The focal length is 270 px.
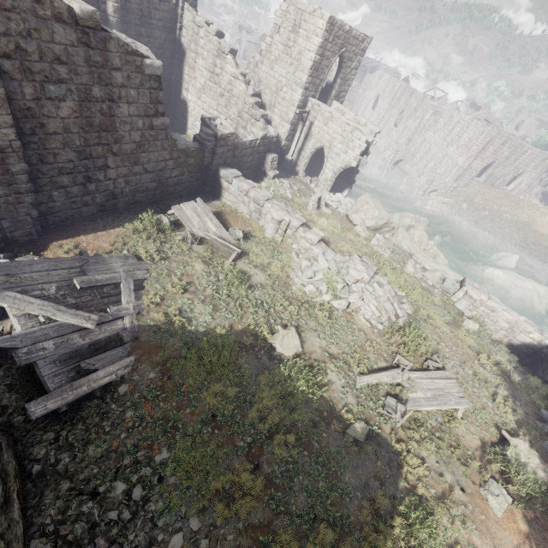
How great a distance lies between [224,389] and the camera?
25.0 ft

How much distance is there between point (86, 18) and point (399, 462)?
14882 mm

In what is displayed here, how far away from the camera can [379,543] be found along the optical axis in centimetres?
604

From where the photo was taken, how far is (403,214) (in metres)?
28.0

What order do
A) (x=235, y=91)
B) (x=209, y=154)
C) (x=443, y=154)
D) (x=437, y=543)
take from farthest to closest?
1. (x=443, y=154)
2. (x=235, y=91)
3. (x=209, y=154)
4. (x=437, y=543)

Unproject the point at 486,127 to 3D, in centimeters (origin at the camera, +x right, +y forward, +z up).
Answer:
(2623, 3378, 1810)

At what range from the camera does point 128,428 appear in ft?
21.1

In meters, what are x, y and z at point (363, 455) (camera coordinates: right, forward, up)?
(2.45, 7.51, -4.96)

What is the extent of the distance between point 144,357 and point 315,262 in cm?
816

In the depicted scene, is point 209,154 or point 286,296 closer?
point 286,296

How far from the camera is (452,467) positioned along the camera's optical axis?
313 inches

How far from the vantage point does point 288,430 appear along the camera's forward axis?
7.44m

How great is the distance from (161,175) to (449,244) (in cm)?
2835

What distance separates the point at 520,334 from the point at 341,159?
1541cm

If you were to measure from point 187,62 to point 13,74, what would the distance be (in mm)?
15178

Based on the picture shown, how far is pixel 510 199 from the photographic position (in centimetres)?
3709

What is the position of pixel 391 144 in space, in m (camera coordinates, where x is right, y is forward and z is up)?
(18.48, 43.00, 20.36)

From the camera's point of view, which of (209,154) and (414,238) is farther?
(414,238)

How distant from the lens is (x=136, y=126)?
10477 mm

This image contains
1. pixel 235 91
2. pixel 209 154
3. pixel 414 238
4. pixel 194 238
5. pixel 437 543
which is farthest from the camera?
pixel 414 238

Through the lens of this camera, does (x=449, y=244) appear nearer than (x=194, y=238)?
No

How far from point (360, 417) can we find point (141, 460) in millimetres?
5994

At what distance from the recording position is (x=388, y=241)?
17547 mm
